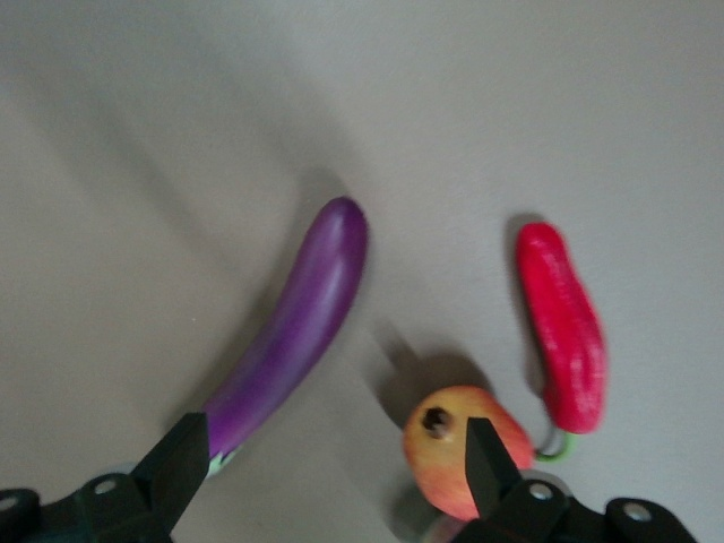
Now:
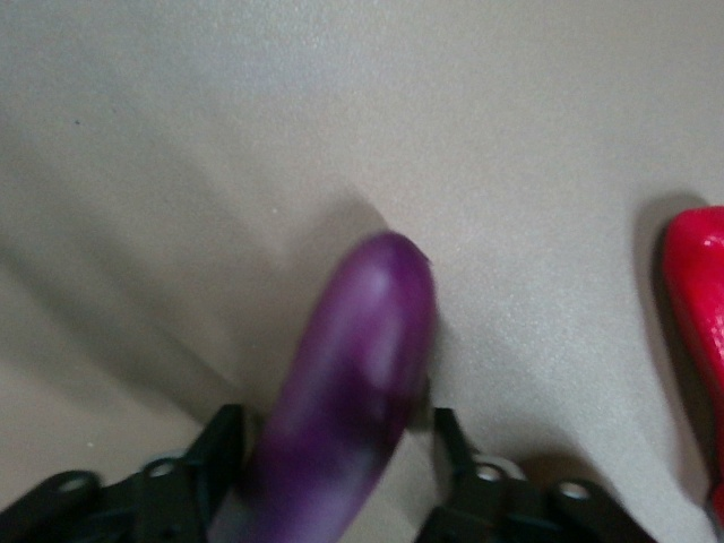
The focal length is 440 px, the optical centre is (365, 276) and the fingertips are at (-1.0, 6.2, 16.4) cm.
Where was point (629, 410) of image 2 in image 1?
[497, 333]
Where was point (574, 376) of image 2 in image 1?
[465, 309]
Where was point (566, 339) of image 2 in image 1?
[460, 287]
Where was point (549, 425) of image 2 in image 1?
[450, 337]
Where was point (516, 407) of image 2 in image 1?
[430, 324]
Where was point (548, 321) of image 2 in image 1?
[449, 274]
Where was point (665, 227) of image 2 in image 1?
[520, 231]
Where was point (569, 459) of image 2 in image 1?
[461, 359]
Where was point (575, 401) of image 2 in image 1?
[465, 324]
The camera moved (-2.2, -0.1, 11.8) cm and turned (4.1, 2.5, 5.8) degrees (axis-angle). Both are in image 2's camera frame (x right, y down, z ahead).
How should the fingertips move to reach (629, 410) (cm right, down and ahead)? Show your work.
Same point in image 1: (497, 333)
Lens distortion: small
Corrected for the turn = (497, 333) rotated by (-4.1, -2.5, -5.8) degrees = (484, 352)
Disparity in x = 484 - 629 = -145 px
Pixels from centre = 484 - 365 = 119 px
Depth = (focal length * move right - pixels from centre * move ahead) / disparity = (440 * (-2.2) - 119 * 11.8) / (-145) = (-968 - 1404.2) / (-145) = -2372.2 / (-145) = 16.4 cm
Right of the camera = (x - centre x) * depth / focal length = (629 - 365) * 16.4 / 440 = 9.8 cm
Down from the camera = (y - centre y) * depth / focal length = (410 - 276) * 16.4 / 440 = 5.0 cm
Offset = (right, down, depth) - fingertips = (9.8, 5.0, 16.4) - (-1.0, 6.2, 16.4) = (10.8, -1.2, 0.0) cm
Between the fingers? no
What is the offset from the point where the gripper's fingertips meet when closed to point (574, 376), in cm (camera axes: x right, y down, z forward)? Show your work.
Same point in image 1: (465, 309)
Lens distortion: small
Corrected for the turn = (465, 309) rotated by (-4.1, -2.5, -5.8) degrees = (450, 331)
Disparity in x = 450 - 574 = -124 px
Pixels from centre = 450 - 365 = 85 px
Depth = (focal length * move right - pixels from centre * move ahead) / disparity = (440 * (-2.2) - 85 * 11.8) / (-124) = (-968 - 1003) / (-124) = -1971 / (-124) = 15.9 cm
Right of the camera = (x - centre x) * depth / focal length = (574 - 365) * 15.9 / 440 = 7.6 cm
Down from the camera = (y - centre y) * depth / focal length = (376 - 276) * 15.9 / 440 = 3.6 cm
Offset = (right, down, depth) - fingertips = (7.6, 3.6, 15.9) - (-1.0, 6.2, 16.4) = (8.6, -2.6, -0.5) cm
Between the fingers? no
